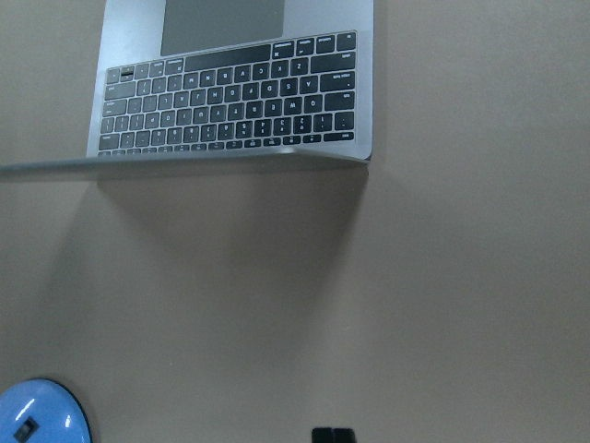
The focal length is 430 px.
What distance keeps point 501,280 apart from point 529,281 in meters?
0.02

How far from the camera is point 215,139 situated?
0.41 metres

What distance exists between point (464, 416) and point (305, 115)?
0.27 metres

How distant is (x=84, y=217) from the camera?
45.7 cm

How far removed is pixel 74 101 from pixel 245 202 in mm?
256

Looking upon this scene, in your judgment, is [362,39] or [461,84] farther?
[362,39]

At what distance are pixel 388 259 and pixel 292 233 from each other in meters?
0.09

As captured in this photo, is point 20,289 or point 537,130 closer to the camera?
point 537,130

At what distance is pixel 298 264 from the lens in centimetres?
37.2

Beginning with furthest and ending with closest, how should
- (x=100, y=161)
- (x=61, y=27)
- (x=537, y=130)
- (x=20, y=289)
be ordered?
1. (x=61, y=27)
2. (x=20, y=289)
3. (x=537, y=130)
4. (x=100, y=161)

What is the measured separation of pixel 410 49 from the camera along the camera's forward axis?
1.214 ft

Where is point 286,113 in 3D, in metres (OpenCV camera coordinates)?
(-0.009, -0.098, 0.388)

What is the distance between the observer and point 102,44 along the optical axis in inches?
18.82

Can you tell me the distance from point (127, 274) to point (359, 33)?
318 millimetres

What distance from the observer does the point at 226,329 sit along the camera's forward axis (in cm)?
38.3

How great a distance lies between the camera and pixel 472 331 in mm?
320

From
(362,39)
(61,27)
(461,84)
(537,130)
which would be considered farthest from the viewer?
(61,27)

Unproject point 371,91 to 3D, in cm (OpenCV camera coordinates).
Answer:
(6.5, -11.0, 36.6)

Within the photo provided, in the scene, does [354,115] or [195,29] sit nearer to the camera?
[354,115]

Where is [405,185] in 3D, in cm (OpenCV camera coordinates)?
(9.0, -2.9, 35.3)

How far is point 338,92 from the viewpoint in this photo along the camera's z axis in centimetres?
37.5

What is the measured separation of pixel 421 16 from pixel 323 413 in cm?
34.6

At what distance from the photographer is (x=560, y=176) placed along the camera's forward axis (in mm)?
318
